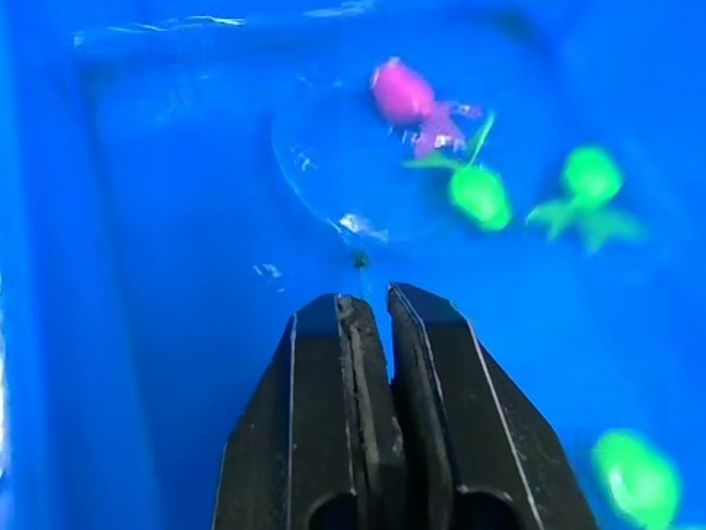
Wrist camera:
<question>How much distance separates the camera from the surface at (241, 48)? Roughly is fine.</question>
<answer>Around 20 cm.</answer>
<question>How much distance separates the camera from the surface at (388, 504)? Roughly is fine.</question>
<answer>Around 6 cm.</answer>
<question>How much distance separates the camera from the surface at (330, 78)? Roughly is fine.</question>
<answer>Around 20 cm.</answer>
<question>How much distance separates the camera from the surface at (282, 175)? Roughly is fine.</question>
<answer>Around 18 cm.</answer>
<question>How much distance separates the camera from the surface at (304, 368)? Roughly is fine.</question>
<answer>Around 7 cm.</answer>
